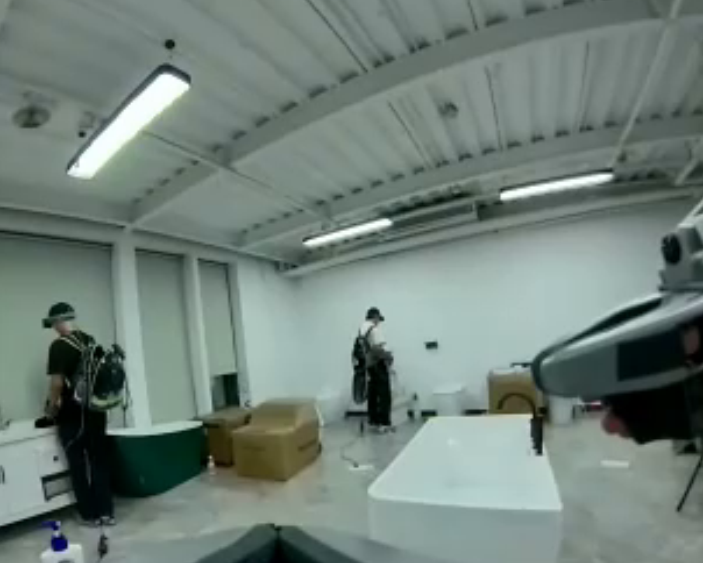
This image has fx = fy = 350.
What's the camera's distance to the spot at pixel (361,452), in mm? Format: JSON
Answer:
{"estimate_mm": 3724}
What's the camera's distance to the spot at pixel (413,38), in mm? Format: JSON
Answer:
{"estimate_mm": 2122}
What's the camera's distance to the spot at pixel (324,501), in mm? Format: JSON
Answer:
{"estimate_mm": 2455}
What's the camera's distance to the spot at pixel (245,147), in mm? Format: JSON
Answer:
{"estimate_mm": 2765}
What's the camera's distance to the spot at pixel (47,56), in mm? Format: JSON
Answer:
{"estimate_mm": 1415}
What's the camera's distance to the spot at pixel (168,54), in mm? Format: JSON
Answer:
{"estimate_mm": 1780}
